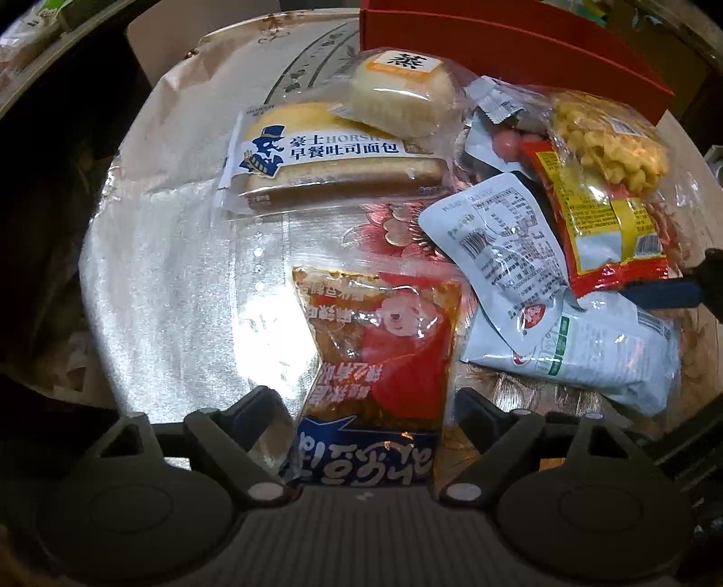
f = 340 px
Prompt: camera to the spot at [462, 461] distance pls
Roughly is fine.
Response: Close to 6 inches.

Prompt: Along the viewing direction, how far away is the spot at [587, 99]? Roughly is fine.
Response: It's 6 inches away.

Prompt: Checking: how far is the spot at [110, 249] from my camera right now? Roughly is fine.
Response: The spot at [110, 249] sits about 7 inches away.

